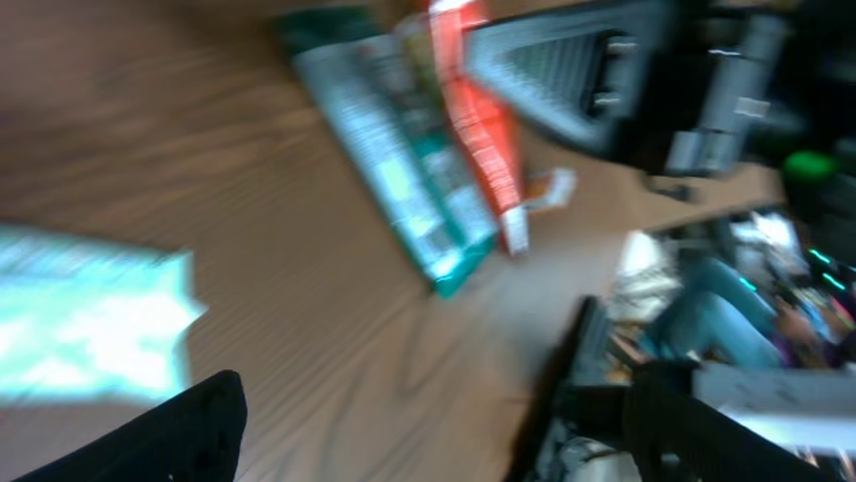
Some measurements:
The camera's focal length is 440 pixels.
Input: What left-right and up-down translation of the end effector aligns it with the teal packet at pixel [328, 35], leaving depth alone?
Output: 10 cm to the left, 7 cm up
Input: Along the gripper's axis, how far is the teal packet at pixel [328, 35] ahead of the jaws?
Output: 38 cm
